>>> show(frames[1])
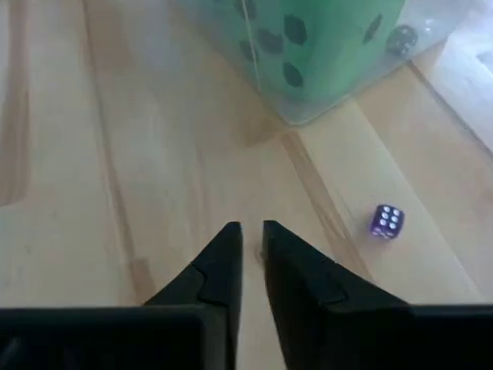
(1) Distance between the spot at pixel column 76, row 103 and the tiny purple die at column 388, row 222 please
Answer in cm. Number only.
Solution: 22.4
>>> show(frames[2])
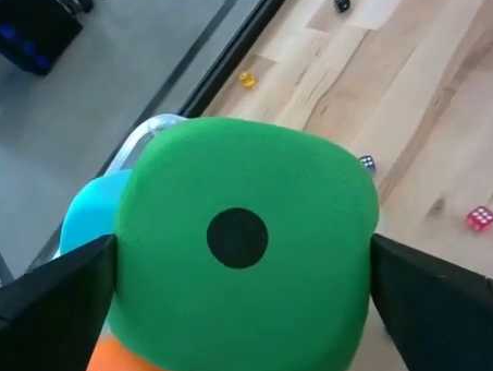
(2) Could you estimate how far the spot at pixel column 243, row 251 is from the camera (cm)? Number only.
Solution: 9.8
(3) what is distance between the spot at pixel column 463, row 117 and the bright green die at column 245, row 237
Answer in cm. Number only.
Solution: 30.3
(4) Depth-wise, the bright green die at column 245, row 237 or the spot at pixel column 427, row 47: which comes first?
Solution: bright green die at column 245, row 237
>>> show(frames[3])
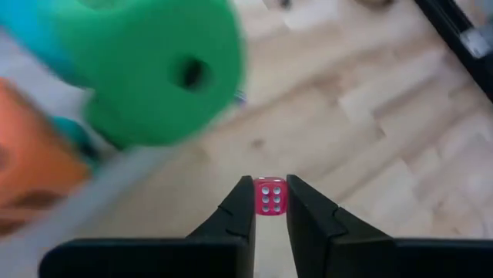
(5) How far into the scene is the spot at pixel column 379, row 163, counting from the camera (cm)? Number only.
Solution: 38.1
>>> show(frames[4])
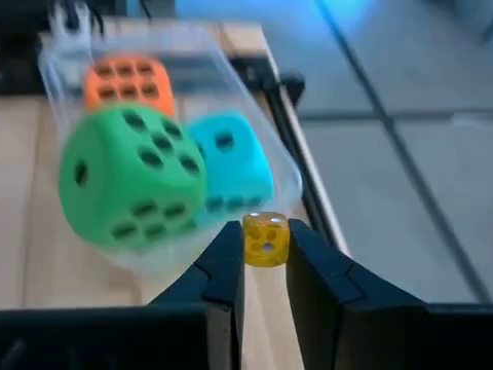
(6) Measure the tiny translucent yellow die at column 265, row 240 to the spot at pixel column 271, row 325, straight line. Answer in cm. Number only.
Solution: 32.4
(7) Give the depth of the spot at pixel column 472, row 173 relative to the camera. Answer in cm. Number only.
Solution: 184.3
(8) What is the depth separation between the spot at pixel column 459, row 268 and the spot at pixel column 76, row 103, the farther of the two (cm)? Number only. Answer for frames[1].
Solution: 6.9
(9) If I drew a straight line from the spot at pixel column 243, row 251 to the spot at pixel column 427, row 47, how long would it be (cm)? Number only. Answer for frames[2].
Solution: 35.6
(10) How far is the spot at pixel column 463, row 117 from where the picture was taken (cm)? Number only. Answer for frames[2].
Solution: 32.5
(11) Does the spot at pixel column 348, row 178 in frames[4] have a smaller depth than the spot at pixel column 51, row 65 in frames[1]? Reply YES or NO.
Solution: NO.
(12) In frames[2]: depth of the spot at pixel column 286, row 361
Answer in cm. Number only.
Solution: 9.7
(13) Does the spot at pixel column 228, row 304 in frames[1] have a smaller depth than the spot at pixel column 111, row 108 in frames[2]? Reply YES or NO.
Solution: YES.
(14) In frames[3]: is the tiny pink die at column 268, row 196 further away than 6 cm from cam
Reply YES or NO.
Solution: YES.
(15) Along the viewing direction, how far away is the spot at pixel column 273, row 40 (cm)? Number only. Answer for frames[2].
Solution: 44.9
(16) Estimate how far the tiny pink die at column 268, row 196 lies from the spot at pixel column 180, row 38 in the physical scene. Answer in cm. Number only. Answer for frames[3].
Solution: 7.9
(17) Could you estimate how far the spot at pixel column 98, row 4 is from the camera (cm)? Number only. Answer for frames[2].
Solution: 251.3
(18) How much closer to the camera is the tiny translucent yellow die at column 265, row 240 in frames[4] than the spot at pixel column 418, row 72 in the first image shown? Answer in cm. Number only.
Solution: 13.0
